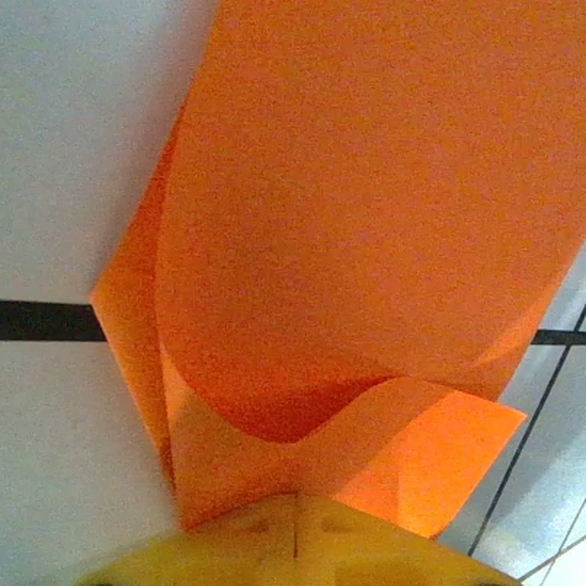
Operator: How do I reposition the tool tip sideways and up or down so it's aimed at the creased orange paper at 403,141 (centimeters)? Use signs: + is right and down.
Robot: 1.5, -5.9
